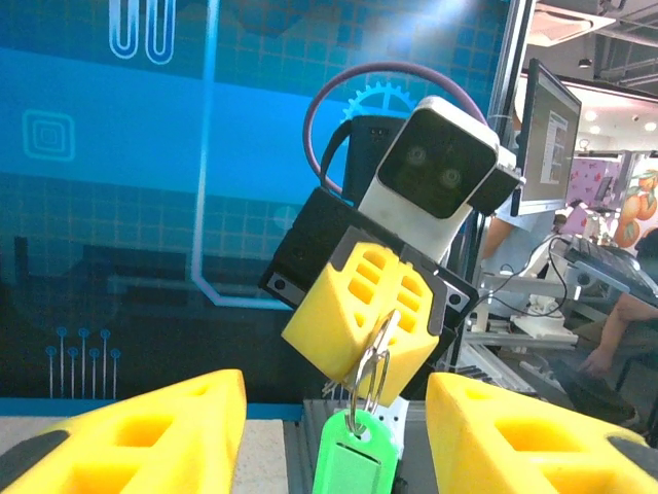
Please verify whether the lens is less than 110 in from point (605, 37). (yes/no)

No.

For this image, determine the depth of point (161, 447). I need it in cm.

6.1 cm.

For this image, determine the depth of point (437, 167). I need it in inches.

6.9 in.

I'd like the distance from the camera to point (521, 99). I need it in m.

0.725 m.

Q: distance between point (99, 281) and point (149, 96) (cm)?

33.6 cm.

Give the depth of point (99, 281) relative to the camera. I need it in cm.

71.2 cm.

